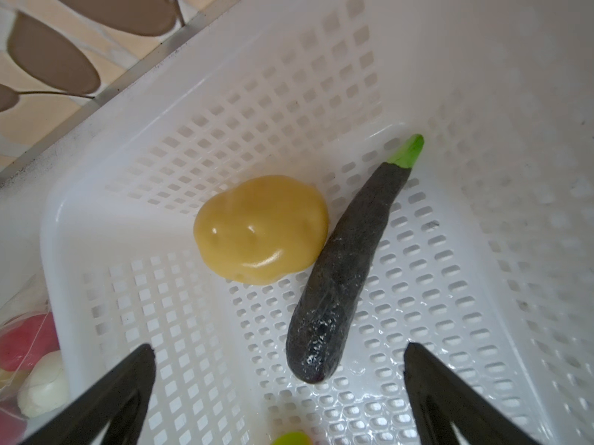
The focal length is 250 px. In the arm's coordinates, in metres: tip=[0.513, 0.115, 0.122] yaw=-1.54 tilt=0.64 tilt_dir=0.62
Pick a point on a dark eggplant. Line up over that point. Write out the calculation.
Dark eggplant: pixel (343, 269)
Going straight down, the gripper lands at: (315, 309)
Gap right in the image ≈ 0.016 m
Gap up in the image ≈ 0.024 m
Image right, in the arm's axes = (cos(yaw), sin(yaw)) = (cos(-1.54), sin(-1.54)) = (0.031, -1.000)
Image up, in the arm's axes = (-sin(yaw), cos(yaw)) = (1.000, 0.031)
Move = gap right × image right + gap up × image up = 0.016 × (0.031, -1.000) + 0.024 × (1.000, 0.031) = (0.024, -0.015) m
Goal = tip + move = (0.513, 0.115) + (0.024, -0.015) = (0.537, 0.100) m
Distance to move = √(0.024² + (-0.015)²) = 0.028 m
Lined up already (within 0.02 m)? 0.028 ≥ 0.02, so no
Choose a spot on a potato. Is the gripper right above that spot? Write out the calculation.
Potato: pixel (260, 229)
Going straight down, the gripper lands at: (315, 309)
Gap right in the image ≈ -0.031 m
Gap up in the image ≈ 0.046 m
Image right, in the arm's axes = (cos(yaw), sin(yaw)) = (cos(-1.54), sin(-1.54)) = (0.031, -1.000)
Image up, in the arm's axes = (-sin(yaw), cos(yaw)) = (1.000, 0.031)
Move = gap right × image right + gap up × image up = -0.031 × (0.031, -1.000) + 0.046 × (1.000, 0.031) = (0.045, 0.032) m
Goal = tip + move = (0.513, 0.115) + (0.045, 0.032) = (0.558, 0.147) m
Distance to move = √(0.045² + 0.032²) = 0.055 m
Lined up (within 0.02 m)? 0.055 ≥ 0.02, so no
